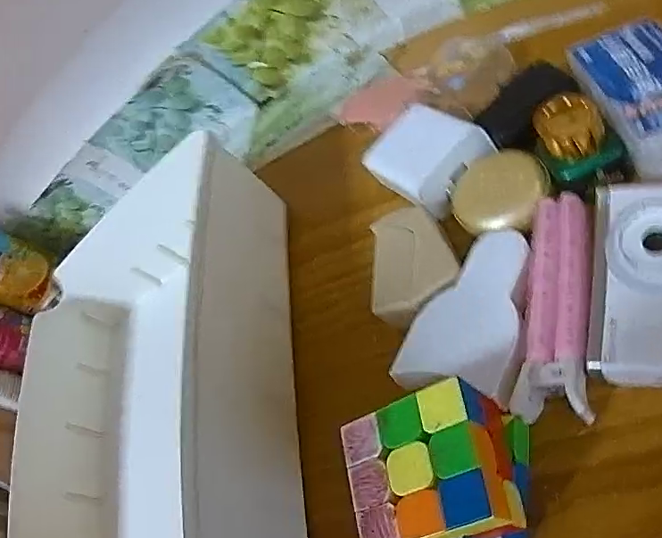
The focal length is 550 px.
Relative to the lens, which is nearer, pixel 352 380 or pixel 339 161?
pixel 352 380

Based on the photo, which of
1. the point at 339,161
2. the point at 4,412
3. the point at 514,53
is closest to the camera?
the point at 514,53

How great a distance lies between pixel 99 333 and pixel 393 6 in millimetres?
386

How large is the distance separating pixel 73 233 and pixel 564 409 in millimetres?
635

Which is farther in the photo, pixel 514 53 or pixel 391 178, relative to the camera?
pixel 514 53

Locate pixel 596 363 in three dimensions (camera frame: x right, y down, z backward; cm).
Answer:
(10.2, 3.3, -19.4)

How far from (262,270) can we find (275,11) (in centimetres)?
24.5

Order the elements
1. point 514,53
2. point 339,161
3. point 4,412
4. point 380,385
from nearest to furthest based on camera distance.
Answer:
1. point 380,385
2. point 514,53
3. point 339,161
4. point 4,412

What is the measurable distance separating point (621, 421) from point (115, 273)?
1.384ft

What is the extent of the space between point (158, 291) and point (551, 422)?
36.8 cm

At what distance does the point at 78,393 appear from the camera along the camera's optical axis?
0.45 m

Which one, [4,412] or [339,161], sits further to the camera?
[4,412]

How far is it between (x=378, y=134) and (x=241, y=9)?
18.0 cm

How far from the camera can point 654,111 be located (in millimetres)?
216

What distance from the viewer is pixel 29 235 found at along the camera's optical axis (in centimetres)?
65.6

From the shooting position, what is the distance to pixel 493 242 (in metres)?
0.26

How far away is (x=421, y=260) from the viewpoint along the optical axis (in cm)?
27.2

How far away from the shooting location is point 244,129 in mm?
517

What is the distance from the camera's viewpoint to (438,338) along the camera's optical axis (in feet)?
0.80

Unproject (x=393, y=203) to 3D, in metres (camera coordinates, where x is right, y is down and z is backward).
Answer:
(0.037, -0.041, -0.338)

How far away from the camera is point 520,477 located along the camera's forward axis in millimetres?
201

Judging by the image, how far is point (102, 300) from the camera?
494 mm

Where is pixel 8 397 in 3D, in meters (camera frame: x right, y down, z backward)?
(-0.400, 0.126, -0.583)
